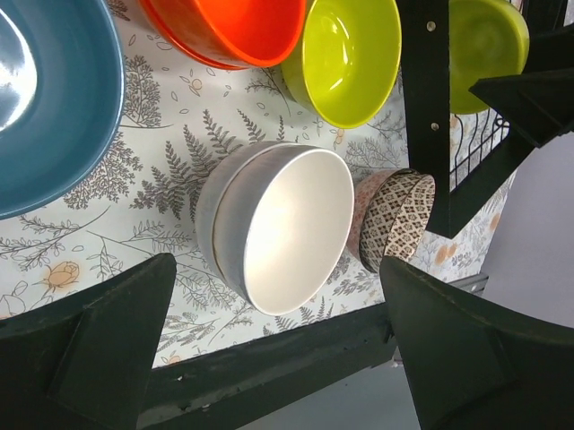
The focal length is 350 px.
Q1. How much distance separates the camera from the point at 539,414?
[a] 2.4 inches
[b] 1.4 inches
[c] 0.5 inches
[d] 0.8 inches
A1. [a] 2.4 inches

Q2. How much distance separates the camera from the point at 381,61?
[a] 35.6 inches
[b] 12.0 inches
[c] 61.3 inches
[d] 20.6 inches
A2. [b] 12.0 inches

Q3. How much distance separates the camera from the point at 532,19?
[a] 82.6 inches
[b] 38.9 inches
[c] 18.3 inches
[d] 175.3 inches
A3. [c] 18.3 inches

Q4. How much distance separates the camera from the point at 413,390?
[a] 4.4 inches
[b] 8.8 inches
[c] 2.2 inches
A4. [a] 4.4 inches

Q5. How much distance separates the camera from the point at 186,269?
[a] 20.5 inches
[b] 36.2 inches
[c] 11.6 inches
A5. [c] 11.6 inches

